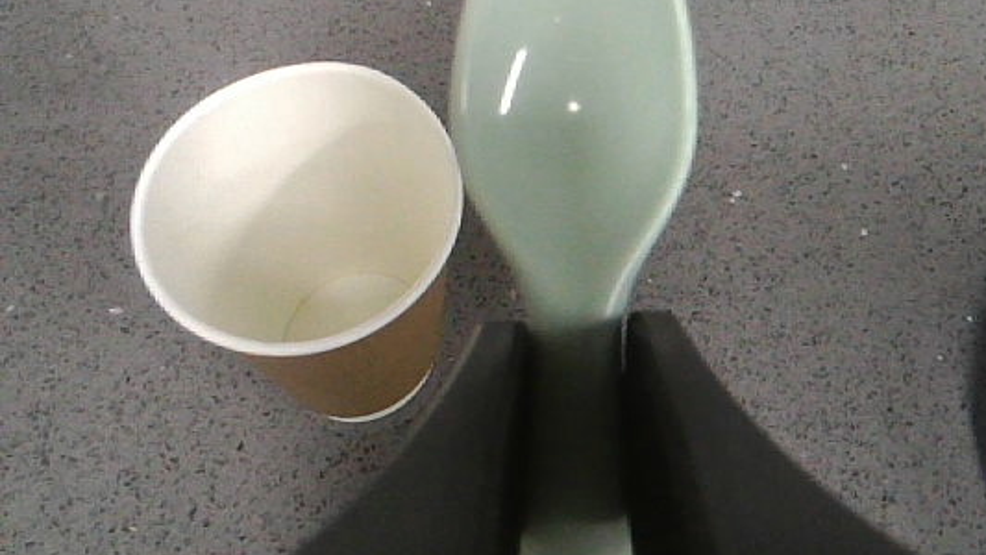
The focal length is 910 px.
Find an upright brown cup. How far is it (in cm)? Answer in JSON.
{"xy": [298, 209], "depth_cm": 30.4}
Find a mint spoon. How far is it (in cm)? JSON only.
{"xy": [576, 98], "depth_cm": 12.6}
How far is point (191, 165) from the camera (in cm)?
26.2
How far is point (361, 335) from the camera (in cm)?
23.1
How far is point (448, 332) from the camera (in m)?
0.362
